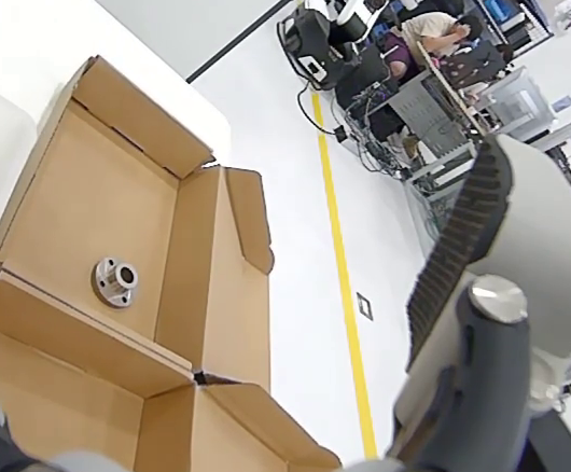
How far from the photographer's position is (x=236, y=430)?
545mm

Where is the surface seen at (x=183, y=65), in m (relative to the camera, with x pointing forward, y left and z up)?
(1.139, 0.242, 0.386)

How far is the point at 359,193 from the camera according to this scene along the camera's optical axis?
11.572 ft

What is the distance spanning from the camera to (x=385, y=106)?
4324 mm

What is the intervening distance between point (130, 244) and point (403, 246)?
10.748 ft

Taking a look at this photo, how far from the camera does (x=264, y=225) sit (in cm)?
80.3

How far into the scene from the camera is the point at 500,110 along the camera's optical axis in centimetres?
456.9

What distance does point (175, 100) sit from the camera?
80.9 centimetres

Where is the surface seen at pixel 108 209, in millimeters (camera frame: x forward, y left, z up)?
(592, 210, 29)

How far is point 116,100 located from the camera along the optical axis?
0.624 meters

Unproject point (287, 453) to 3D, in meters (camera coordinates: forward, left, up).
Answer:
(0.619, 0.004, -0.241)

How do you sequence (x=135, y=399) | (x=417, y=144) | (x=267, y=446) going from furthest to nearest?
(x=417, y=144), (x=267, y=446), (x=135, y=399)

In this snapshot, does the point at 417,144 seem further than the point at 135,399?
Yes

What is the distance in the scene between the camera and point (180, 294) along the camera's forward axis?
0.589m

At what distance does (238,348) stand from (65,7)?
0.531 meters

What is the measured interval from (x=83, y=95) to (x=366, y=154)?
3534 mm

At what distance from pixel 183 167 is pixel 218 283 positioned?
0.608ft

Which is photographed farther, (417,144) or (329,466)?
(417,144)

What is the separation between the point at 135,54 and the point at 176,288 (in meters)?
0.402

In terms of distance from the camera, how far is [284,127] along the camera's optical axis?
3.038 metres

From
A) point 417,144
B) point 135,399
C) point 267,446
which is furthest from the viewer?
point 417,144

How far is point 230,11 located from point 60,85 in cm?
53.7
